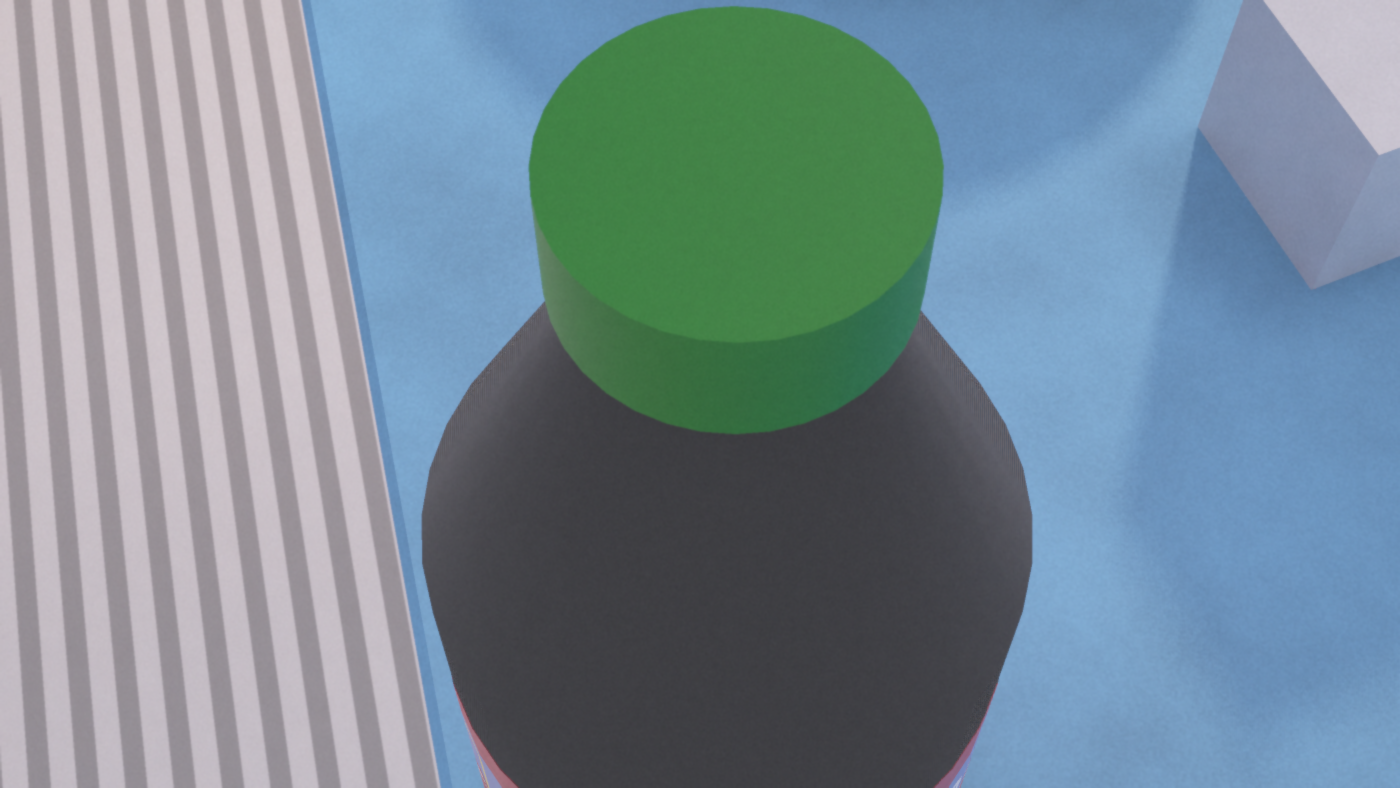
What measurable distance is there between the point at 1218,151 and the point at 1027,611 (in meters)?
0.105

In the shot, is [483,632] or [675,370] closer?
[675,370]

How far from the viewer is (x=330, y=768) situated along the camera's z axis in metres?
1.024

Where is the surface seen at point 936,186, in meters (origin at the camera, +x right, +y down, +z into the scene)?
(0.017, -0.015, 0.139)

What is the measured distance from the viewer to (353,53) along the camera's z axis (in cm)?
38.6

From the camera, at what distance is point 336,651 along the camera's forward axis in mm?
1057

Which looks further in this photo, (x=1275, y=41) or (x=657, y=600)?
(x=1275, y=41)

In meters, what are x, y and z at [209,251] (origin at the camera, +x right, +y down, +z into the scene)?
(-0.302, -0.088, 1.188)

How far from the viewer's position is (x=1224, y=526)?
0.333 metres

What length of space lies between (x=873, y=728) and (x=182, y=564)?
963 mm

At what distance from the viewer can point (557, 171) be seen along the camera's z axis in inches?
5.48

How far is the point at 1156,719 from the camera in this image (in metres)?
0.316

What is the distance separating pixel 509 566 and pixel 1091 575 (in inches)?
7.10

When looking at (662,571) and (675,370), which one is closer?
(675,370)

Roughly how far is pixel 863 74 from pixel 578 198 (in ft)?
0.078

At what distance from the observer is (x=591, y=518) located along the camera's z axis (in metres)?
0.159

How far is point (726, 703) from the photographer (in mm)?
166
